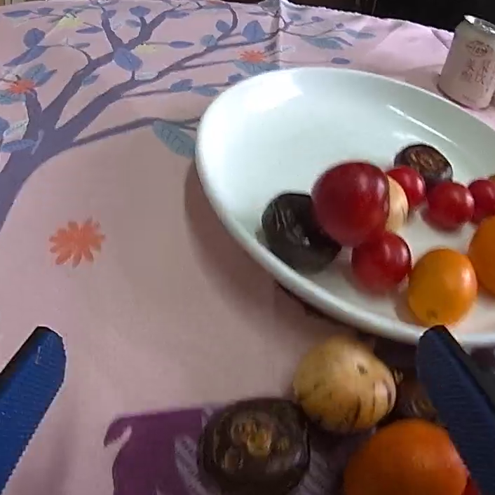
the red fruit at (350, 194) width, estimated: 34 millimetres
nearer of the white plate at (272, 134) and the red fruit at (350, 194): The red fruit
